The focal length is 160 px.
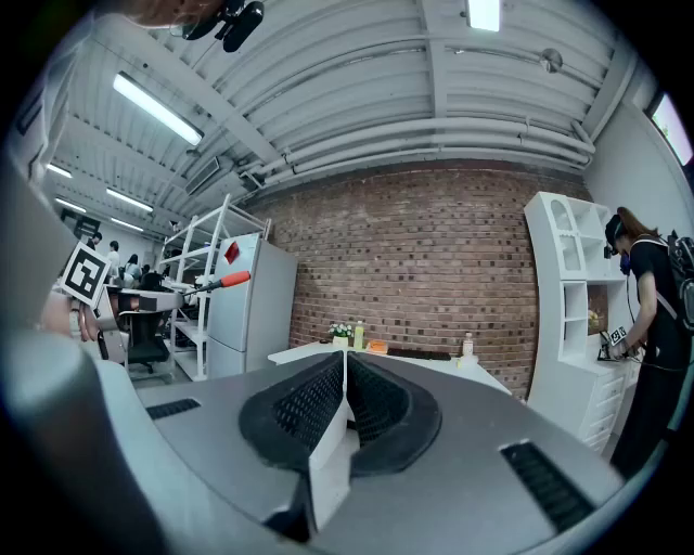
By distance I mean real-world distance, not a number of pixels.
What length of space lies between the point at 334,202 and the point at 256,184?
4.019ft

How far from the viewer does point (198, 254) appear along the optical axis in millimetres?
1335

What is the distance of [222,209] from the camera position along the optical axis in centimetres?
125.6

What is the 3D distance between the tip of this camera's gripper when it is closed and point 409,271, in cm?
125.8

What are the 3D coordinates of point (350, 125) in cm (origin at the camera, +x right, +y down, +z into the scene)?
(2.7, -158.1, 138.2)

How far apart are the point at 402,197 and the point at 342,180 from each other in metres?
0.720

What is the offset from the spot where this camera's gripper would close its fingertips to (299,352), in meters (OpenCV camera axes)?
(-0.309, 0.458, 0.882)

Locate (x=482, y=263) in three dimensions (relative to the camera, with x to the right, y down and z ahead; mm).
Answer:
(1037, -82, 1067)

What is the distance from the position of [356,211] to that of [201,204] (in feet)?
9.163

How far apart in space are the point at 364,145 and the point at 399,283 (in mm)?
1314

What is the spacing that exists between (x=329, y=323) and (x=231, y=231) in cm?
162.6

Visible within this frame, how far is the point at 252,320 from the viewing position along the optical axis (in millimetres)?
1045

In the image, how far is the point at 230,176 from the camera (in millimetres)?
1703

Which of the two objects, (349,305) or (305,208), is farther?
(305,208)

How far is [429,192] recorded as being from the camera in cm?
131.4

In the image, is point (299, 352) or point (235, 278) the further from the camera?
point (299, 352)

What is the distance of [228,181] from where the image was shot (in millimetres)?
1790

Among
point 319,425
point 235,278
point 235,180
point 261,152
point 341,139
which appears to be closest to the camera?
point 319,425

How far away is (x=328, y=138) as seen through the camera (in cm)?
155.0

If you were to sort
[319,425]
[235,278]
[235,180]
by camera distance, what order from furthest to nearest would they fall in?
[235,180]
[235,278]
[319,425]

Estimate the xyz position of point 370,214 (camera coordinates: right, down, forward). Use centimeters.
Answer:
(20.6, -56.6, 147.7)

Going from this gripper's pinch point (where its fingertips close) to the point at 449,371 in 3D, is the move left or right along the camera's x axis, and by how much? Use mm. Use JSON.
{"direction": "right", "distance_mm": 572}

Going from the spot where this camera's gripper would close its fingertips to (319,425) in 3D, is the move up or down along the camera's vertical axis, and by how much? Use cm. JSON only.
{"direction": "down", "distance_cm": 3.4}

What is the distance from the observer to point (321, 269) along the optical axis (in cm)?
154.0

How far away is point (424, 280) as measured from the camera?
120.7 centimetres

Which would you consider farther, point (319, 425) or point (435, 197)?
point (435, 197)

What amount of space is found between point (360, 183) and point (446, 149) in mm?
908
